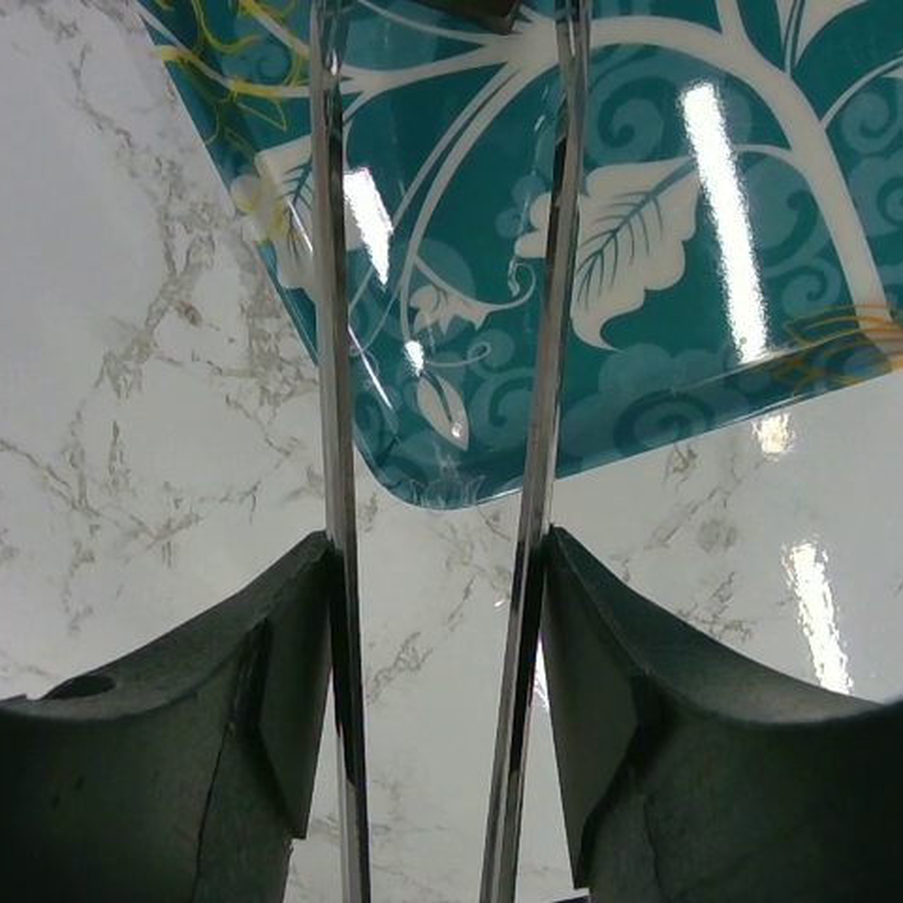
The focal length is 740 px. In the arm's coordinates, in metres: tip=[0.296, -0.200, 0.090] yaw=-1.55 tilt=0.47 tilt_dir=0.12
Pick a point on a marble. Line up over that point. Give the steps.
Marble: pixel (76, 412)
Where the gripper would land: (450, 413)
Error right in the image ≈ -0.117 m
Error up in the image ≈ -0.003 m
Image right, in the arm's axes = (cos(yaw), sin(yaw)) = (cos(-1.55), sin(-1.55)) = (0.021, -1.000)
Image up, in the arm's axes = (-sin(yaw), cos(yaw)) = (1.000, 0.021)
Move = error right × image right + error up × image up = -0.117 × (0.021, -1.000) + (-0.003) × (1.000, 0.021) = (-0.005, 0.117) m
New position = tip + move = (0.296, -0.200) + (-0.005, 0.117) = (0.291, -0.083) m
Distance to move = √((-0.005)² + 0.117²) = 0.117 m
Lined up to begin with (within 0.02 m)? 0.117 ≥ 0.02, so no
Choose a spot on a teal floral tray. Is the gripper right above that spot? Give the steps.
Teal floral tray: pixel (806, 205)
Where the gripper would land: (450, 413)
Error right in the image ≈ 0.091 m
Error up in the image ≈ 0.060 m
Image right, in the arm's axes = (cos(yaw), sin(yaw)) = (cos(-1.55), sin(-1.55)) = (0.021, -1.000)
Image up, in the arm's axes = (-sin(yaw), cos(yaw)) = (1.000, 0.021)
Move = error right × image right + error up × image up = 0.091 × (0.021, -1.000) + 0.060 × (1.000, 0.021) = (0.062, -0.090) m
New position = tip + move = (0.296, -0.200) + (0.062, -0.090) = (0.358, -0.290) m
Distance to move = √(0.062² + (-0.090)²) = 0.109 m
Lined up (within 0.02 m)? 0.109 ≥ 0.02, so no
